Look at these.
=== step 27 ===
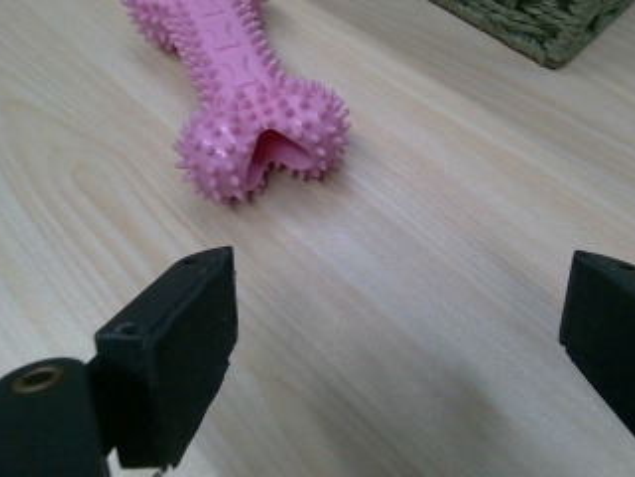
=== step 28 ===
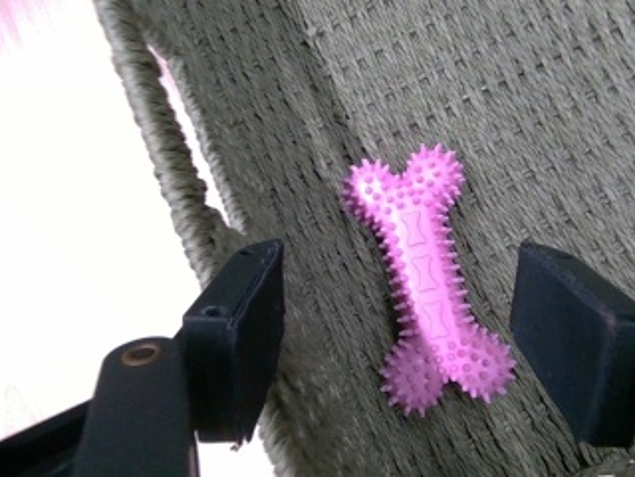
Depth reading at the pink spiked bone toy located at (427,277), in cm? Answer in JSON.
{"estimate_cm": 18.6}
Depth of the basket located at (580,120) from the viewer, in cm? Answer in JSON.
{"estimate_cm": 20.8}
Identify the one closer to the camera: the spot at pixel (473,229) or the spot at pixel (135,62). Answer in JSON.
{"estimate": "spot at pixel (135,62)"}
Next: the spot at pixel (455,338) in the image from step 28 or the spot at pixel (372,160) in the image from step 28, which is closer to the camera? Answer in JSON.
{"estimate": "spot at pixel (455,338) in the image from step 28"}
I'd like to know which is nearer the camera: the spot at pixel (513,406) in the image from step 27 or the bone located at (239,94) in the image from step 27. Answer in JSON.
{"estimate": "spot at pixel (513,406) in the image from step 27"}
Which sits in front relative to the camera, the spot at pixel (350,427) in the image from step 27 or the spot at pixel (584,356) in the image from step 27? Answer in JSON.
{"estimate": "spot at pixel (584,356) in the image from step 27"}
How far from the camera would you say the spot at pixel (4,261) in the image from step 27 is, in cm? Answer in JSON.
{"estimate_cm": 15.3}
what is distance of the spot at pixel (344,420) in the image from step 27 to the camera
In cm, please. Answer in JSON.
{"estimate_cm": 12.2}
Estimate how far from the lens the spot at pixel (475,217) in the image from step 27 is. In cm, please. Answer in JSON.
{"estimate_cm": 14.9}
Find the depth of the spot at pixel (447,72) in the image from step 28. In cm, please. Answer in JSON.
{"estimate_cm": 22.5}
